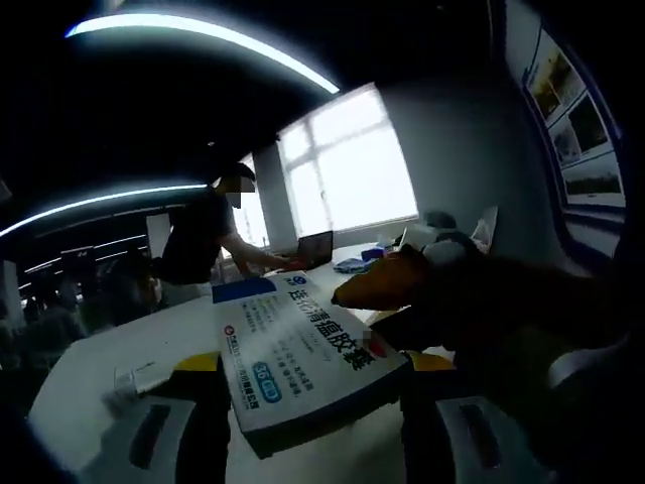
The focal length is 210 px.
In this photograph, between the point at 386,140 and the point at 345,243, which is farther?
the point at 345,243

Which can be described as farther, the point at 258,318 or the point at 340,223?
the point at 340,223

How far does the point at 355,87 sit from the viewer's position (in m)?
2.150

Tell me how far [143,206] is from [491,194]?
6.446 metres

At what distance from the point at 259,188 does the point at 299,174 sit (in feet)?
3.170

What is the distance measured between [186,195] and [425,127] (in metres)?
5.174

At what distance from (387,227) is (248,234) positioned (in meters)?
2.802

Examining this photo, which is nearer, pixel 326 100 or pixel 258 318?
pixel 258 318

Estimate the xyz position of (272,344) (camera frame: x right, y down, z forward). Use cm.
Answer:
(-2.2, 4.2, 9.3)

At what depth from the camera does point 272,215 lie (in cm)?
354.3

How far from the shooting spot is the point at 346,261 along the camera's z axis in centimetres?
103.4

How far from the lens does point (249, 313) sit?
4.51 inches

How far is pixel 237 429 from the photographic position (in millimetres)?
134

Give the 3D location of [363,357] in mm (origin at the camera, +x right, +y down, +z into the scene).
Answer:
(20, 46, 87)

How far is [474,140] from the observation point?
1527 millimetres

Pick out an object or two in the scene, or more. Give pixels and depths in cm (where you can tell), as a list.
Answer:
- blue-and-white box [302,353]: 8.9 cm
- white counter [121,348]

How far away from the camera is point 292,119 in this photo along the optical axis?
2.859 meters

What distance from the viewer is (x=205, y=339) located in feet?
1.426
